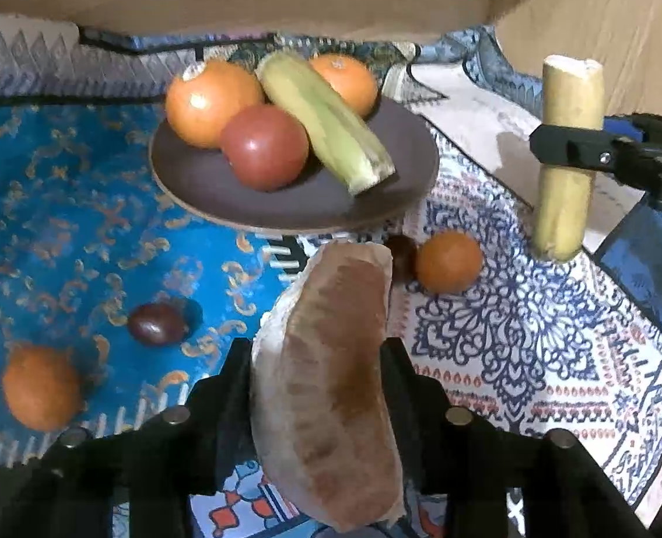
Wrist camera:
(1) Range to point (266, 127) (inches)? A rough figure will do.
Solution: 7 inches or so.
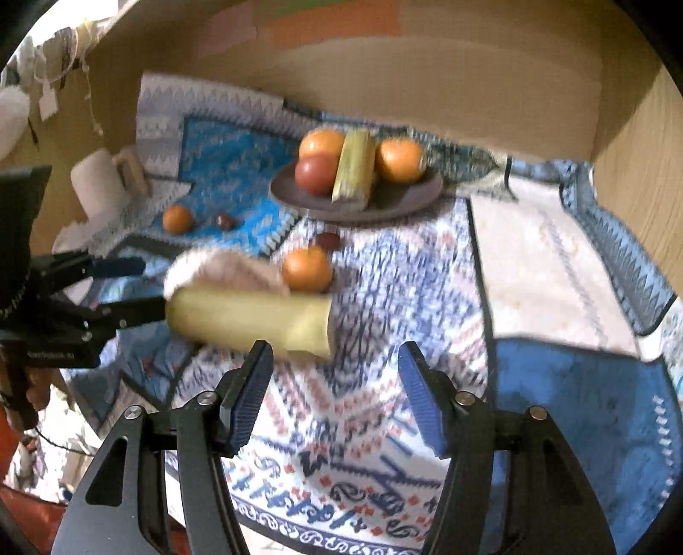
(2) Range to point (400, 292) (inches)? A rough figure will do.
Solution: 7 inches or so.
